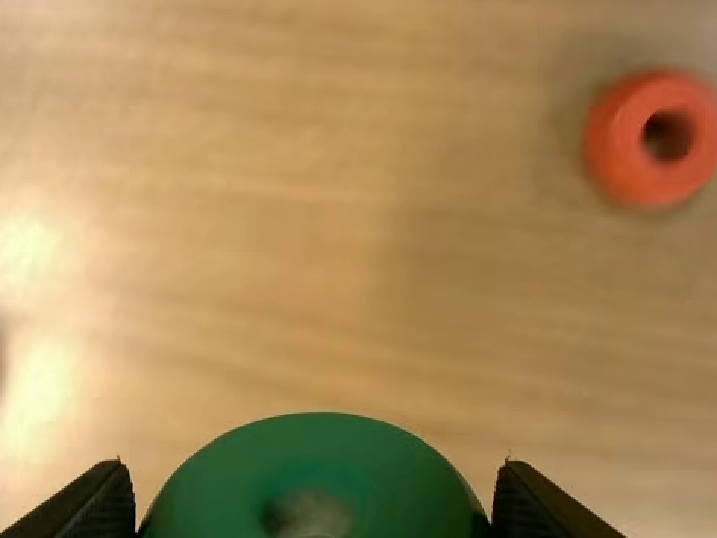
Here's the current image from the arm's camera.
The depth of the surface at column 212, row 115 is 7.5 inches.
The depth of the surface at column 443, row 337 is 8.4 inches.
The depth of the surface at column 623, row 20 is 8.0 inches.
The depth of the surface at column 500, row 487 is 3.5 inches.
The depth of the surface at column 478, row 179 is 8.1 inches.
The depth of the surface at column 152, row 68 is 7.4 inches.
